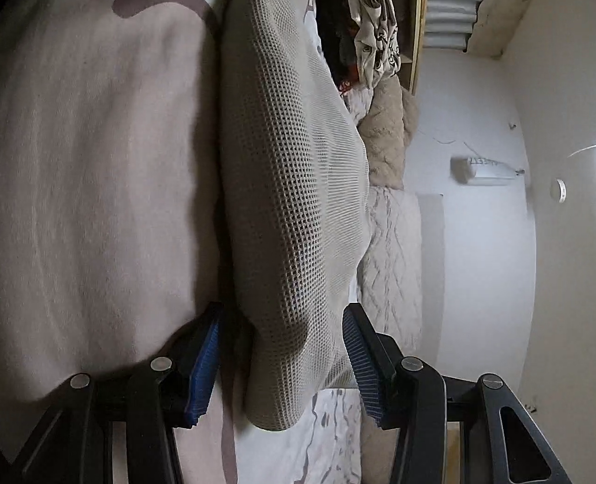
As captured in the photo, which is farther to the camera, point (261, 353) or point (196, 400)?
point (261, 353)

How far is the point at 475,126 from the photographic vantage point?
1.275 m

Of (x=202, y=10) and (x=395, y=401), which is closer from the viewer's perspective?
(x=395, y=401)

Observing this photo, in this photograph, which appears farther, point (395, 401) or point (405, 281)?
point (405, 281)

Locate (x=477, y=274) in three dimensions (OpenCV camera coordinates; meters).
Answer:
(0.963, 0.176, 1.324)

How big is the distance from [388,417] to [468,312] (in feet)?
5.274

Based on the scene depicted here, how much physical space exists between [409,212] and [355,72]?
61.2 cm

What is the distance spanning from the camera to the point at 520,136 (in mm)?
1190

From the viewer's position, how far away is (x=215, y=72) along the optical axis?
0.359 ft

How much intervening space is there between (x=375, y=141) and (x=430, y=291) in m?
0.870

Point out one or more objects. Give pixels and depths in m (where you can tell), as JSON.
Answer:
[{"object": "white wall", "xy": [494, 288], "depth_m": 1.299}, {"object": "beige waffle-knit garment", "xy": [294, 177]}]

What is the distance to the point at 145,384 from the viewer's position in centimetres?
6.3

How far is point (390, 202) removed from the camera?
0.978 m

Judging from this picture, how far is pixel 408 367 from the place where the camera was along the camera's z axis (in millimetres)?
72

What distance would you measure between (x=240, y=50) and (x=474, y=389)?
0.149m

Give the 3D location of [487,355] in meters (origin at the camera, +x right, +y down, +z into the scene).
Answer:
(1.109, 0.662, 1.313)

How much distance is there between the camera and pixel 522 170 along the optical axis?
47.51 inches

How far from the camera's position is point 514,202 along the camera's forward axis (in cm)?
123.7
